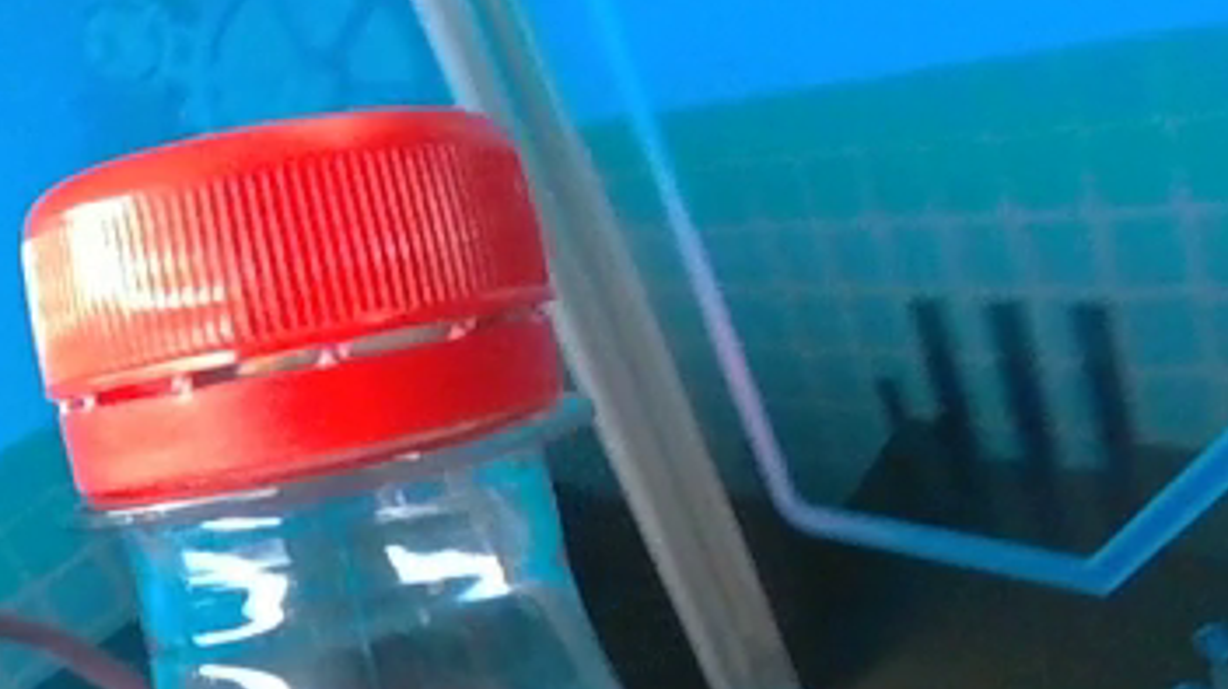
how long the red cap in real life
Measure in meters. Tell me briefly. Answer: 0.032 m.
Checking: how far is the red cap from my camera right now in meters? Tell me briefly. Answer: It's 0.078 m away.
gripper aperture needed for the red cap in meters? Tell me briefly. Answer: That'd be about 0.020 m.
